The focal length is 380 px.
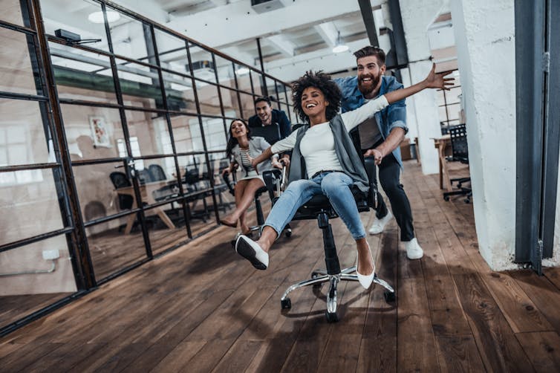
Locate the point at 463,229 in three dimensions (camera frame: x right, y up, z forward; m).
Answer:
(1.41, -0.33, 2.91)

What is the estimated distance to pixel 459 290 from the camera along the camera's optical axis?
1.82 metres

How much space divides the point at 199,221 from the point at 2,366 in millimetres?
4066

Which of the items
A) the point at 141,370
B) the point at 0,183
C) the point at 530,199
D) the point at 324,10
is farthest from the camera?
the point at 324,10

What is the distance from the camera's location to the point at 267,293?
84.7 inches

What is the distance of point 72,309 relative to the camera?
2.40 meters

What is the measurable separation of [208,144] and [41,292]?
10.7 ft

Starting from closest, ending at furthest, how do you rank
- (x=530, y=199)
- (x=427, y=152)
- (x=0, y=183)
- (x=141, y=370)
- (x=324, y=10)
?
(x=141, y=370) → (x=530, y=199) → (x=0, y=183) → (x=324, y=10) → (x=427, y=152)

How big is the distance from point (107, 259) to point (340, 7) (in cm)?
470

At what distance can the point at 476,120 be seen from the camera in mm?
1902

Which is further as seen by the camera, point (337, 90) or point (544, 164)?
point (337, 90)

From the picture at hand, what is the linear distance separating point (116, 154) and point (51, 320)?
3.66 metres

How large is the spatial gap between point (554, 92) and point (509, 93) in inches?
8.7

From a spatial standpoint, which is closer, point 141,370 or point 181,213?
point 141,370

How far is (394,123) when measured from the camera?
7.06 ft

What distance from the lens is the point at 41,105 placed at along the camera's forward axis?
2.56 metres

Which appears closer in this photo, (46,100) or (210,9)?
(46,100)

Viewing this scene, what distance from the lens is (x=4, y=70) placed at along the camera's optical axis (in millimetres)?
2365

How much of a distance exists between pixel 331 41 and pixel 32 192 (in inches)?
341

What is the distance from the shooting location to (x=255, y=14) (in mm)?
5895

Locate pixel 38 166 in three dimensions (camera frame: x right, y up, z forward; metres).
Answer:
(-1.57, 0.13, 2.46)

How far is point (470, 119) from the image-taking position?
6.63ft

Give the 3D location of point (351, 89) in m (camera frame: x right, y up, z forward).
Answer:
(0.47, 0.63, 2.47)
